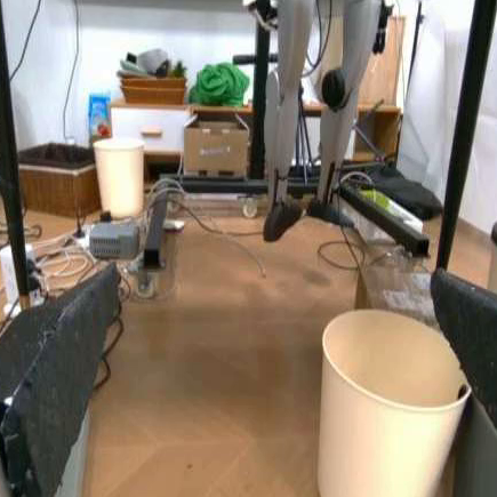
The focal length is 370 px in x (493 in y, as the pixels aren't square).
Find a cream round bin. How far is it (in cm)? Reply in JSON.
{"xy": [394, 385], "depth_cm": 69.0}
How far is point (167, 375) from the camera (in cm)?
94.8
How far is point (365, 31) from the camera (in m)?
1.10
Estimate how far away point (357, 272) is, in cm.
147.2
